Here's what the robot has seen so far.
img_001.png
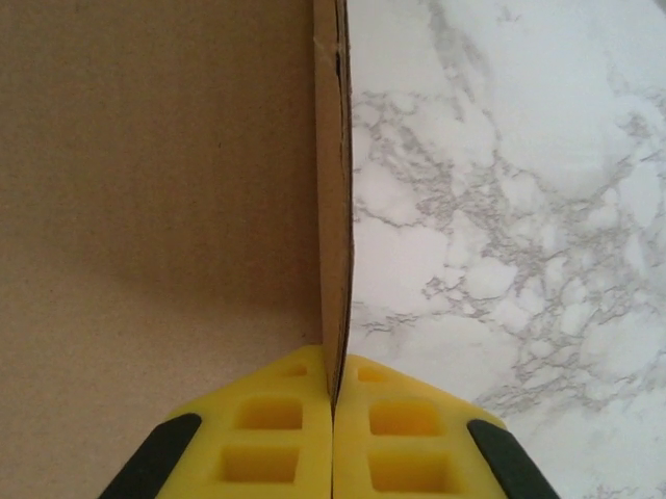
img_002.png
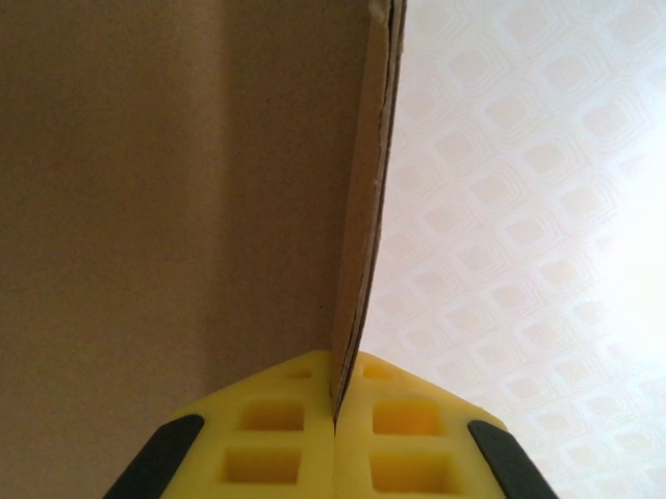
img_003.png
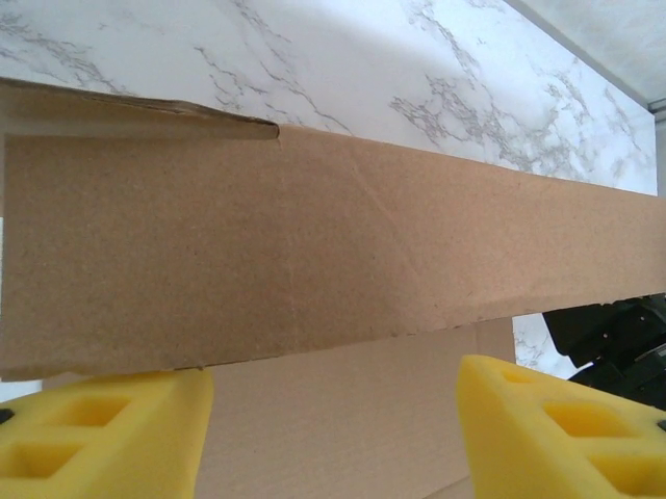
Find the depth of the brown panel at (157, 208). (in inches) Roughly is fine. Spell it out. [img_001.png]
five inches
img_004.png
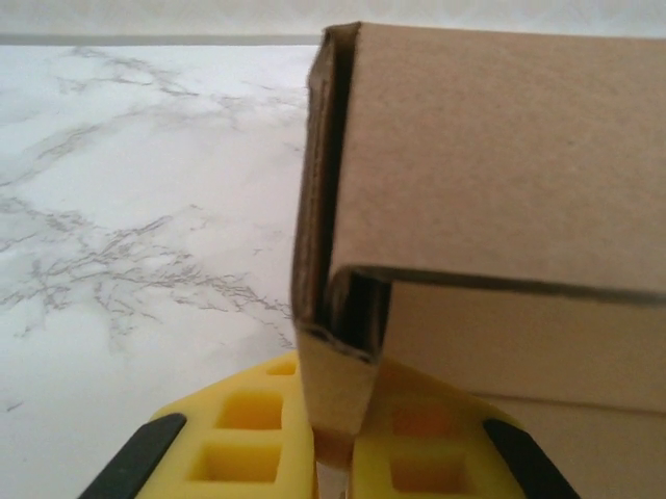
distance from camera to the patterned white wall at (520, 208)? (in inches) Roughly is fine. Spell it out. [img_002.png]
fourteen inches
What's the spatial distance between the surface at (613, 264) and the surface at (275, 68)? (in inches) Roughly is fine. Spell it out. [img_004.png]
twelve inches
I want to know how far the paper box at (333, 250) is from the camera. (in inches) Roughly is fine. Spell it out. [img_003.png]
four inches
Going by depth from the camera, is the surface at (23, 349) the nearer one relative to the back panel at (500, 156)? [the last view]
no
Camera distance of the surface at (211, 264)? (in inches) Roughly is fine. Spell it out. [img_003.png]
three inches
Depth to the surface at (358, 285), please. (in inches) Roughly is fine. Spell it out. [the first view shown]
seven inches
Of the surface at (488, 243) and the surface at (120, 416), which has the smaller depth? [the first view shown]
the surface at (120, 416)
